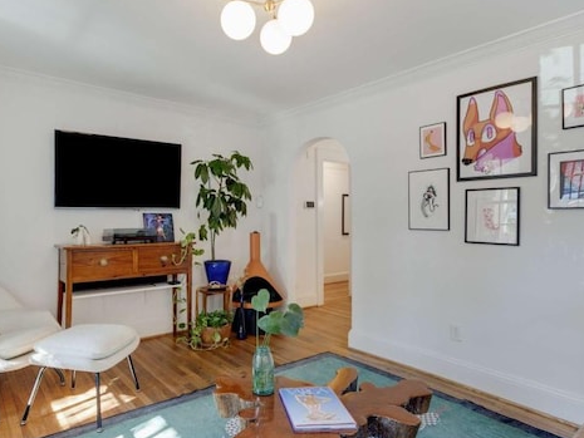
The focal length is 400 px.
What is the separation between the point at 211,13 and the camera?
2.24m

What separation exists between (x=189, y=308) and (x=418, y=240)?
2172 mm

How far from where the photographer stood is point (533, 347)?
2.69 metres

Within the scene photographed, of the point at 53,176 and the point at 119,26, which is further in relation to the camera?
the point at 53,176

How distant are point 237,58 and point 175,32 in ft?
1.82

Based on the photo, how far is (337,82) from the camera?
3.48m

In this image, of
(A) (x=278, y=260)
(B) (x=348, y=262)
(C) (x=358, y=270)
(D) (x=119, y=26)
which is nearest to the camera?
(D) (x=119, y=26)

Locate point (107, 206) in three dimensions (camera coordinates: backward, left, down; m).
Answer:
(-3.46, 1.67, -0.11)

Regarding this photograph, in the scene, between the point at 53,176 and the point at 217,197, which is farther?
the point at 217,197

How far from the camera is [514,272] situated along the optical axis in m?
2.77

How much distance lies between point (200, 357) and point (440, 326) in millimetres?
1952

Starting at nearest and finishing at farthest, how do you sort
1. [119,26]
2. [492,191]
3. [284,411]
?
[284,411] → [119,26] → [492,191]

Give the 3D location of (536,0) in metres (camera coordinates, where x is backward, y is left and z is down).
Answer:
(-2.29, -1.30, -1.17)

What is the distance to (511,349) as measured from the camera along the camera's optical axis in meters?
2.78

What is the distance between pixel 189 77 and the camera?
3245mm

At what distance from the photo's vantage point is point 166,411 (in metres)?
2.36

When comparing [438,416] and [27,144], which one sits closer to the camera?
[438,416]

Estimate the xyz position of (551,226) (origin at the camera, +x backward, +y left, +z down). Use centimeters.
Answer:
(-261, -158, 5)

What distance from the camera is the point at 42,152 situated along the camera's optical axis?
3177 millimetres

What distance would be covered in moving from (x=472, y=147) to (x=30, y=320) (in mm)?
3376

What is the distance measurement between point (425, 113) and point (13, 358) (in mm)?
3287

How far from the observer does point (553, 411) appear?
2560mm

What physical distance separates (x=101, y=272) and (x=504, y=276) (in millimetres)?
2992
